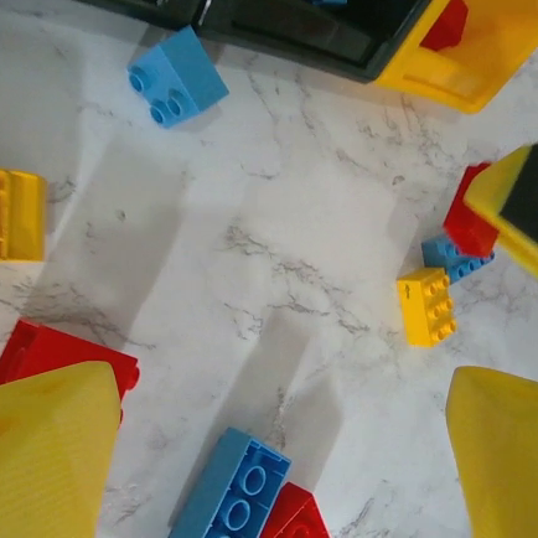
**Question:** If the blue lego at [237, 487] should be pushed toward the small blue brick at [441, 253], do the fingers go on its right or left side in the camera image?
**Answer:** left

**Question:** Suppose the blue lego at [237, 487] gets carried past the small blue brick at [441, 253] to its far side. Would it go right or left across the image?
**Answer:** right

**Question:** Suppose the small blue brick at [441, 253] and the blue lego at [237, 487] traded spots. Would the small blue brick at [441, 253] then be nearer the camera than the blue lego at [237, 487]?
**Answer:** yes

